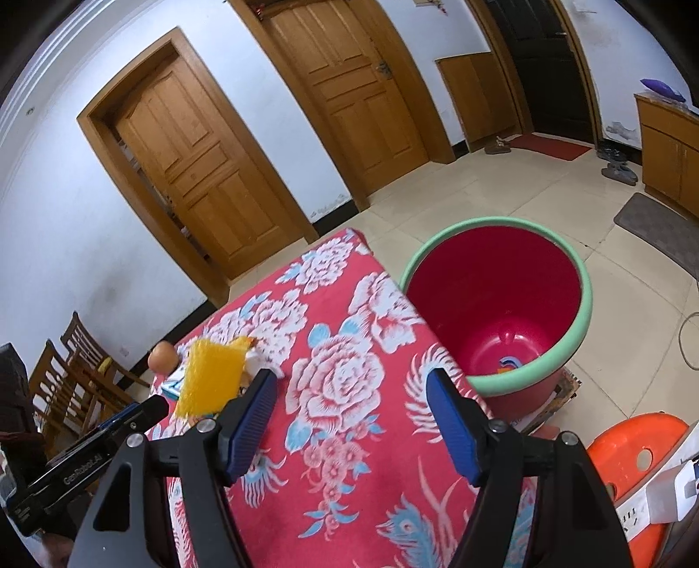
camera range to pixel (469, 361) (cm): 46
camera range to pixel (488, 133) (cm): 182
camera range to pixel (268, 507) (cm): 19
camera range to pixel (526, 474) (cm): 6
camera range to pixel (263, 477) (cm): 21
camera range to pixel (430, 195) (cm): 165
